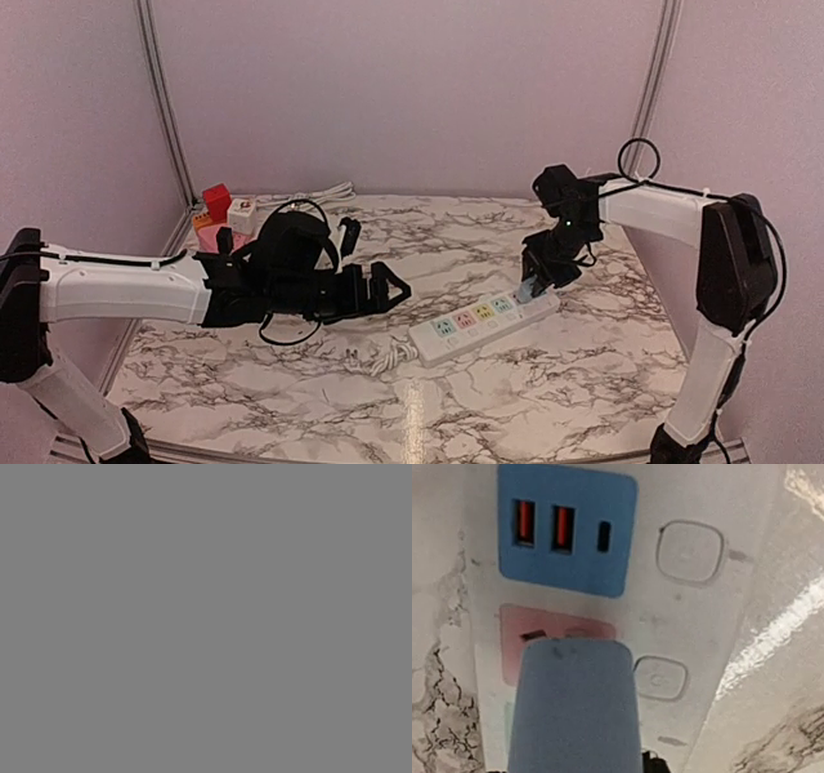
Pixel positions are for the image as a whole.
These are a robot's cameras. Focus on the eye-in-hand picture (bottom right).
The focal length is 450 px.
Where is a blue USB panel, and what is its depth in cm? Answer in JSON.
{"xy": [564, 528], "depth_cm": 11.1}
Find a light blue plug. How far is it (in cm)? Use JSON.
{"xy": [573, 754], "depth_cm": 8.1}
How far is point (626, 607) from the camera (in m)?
0.116
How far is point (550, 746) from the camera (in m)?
0.083
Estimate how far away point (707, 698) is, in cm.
12.3
